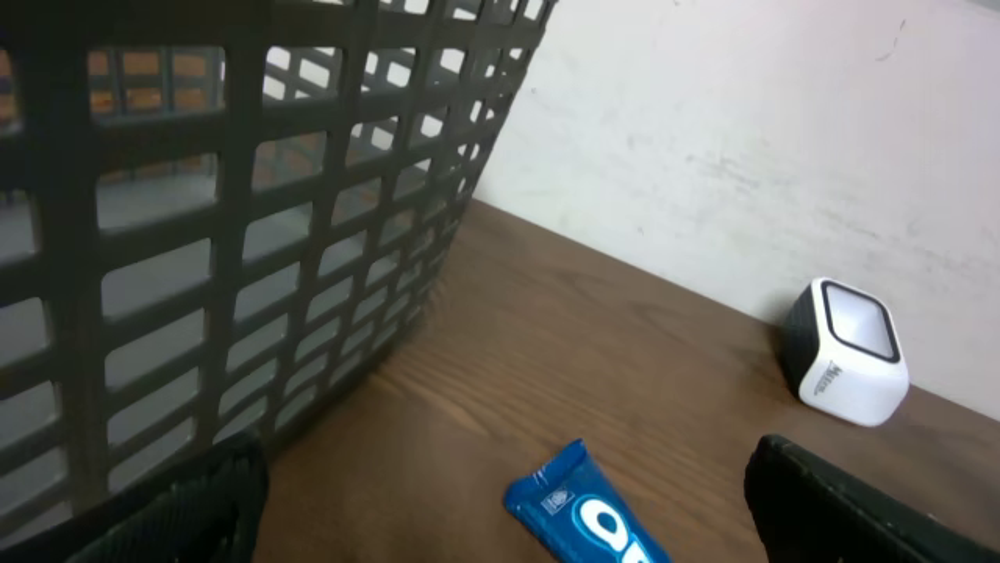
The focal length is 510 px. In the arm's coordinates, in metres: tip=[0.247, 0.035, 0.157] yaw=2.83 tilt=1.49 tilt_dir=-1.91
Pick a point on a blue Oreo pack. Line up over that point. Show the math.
Blue Oreo pack: at (564, 501)
Spot straight below the gripper: below the picture
Gap right in the picture ≈ 0.085 m
Gap up in the picture ≈ 0.111 m
Picture right, in the arm's axes = (cos(yaw), sin(yaw)) = (cos(2.83), sin(2.83)) = (-0.952, 0.307)
Picture up, in the arm's axes = (-sin(yaw), cos(yaw)) = (-0.307, -0.952)
Move = gap right × picture right + gap up × picture up = 0.085 × (-0.952, 0.307) + 0.111 × (-0.307, -0.952) = (-0.115, -0.080) m
Target = tip + move = (0.247, 0.035) + (-0.115, -0.080) = (0.132, -0.045) m
Length of the move = √((-0.115)² + (-0.080)²) = 0.140 m
Lined up already (within 0.02 m)? 0.140 ≥ 0.02, so no
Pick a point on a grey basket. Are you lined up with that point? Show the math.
Grey basket: at (247, 141)
Spot straight below the gripper: below the picture
Gap right in the picture ≈ -0.071 m
Gap up in the picture ≈ 0.053 m
Picture right, in the arm's axes = (cos(yaw), sin(yaw)) = (cos(2.83), sin(2.83)) = (-0.952, 0.307)
Picture up, in the arm's axes = (-sin(yaw), cos(yaw)) = (-0.307, -0.952)
Move = gap right × picture right + gap up × picture up = -0.071 × (-0.952, 0.307) + 0.053 × (-0.307, -0.952) = (0.051, -0.072) m
Target = tip + move = (0.247, 0.035) + (0.051, -0.072) = (0.298, -0.037) m
Length of the move = √(0.051² + (-0.072)²) = 0.088 m
Lined up (within 0.02 m)? 0.088 ≥ 0.02, so no
